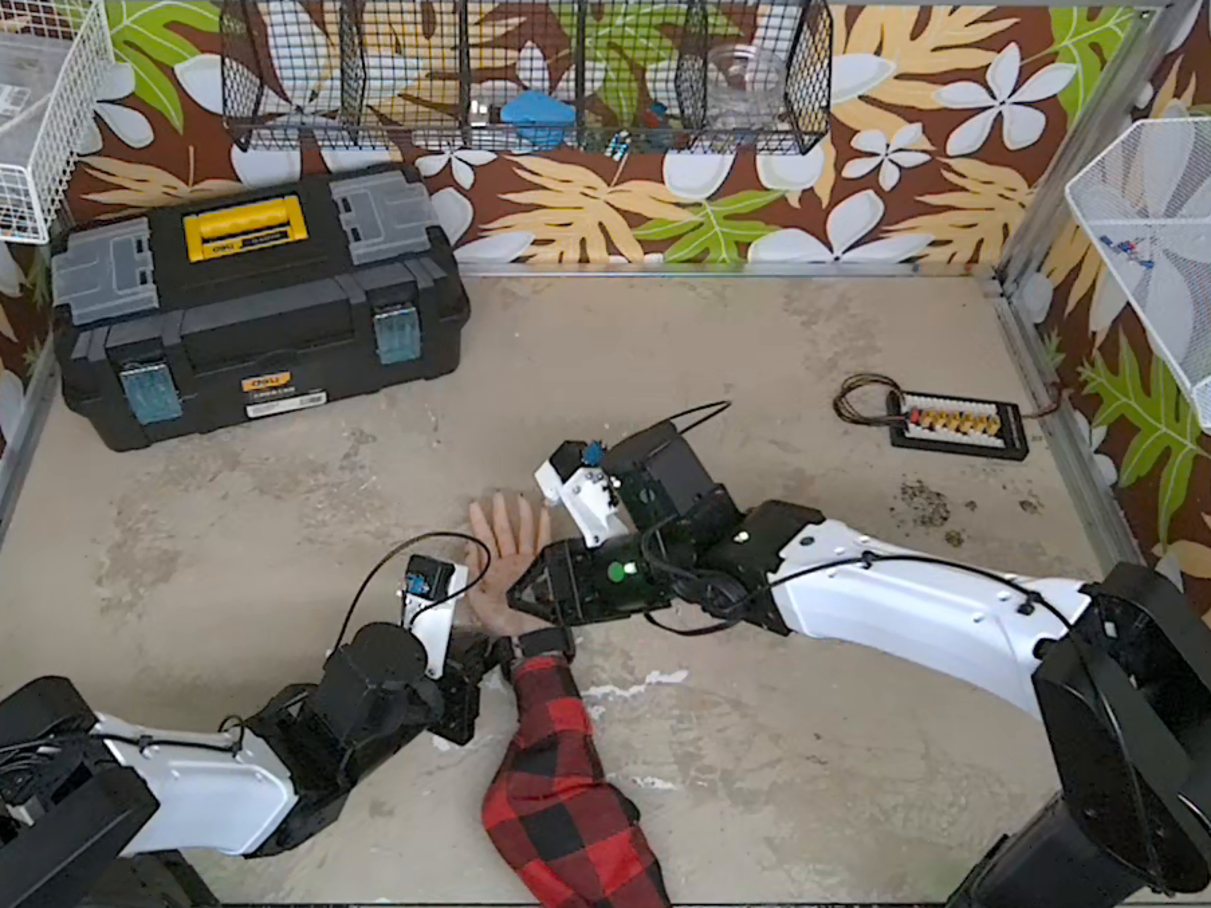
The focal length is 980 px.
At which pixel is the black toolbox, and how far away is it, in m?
(216, 305), 0.966 m
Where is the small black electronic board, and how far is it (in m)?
(938, 421), 1.067 m
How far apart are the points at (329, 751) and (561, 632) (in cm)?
26.4
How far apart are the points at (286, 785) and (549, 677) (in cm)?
27.5
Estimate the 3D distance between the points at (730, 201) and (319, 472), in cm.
58.6
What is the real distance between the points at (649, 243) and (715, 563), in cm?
66.5
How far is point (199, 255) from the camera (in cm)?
100.0
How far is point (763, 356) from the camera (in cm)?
115.3
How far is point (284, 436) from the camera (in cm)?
108.4
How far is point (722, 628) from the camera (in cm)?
72.9
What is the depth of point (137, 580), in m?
0.969
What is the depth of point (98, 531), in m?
1.006
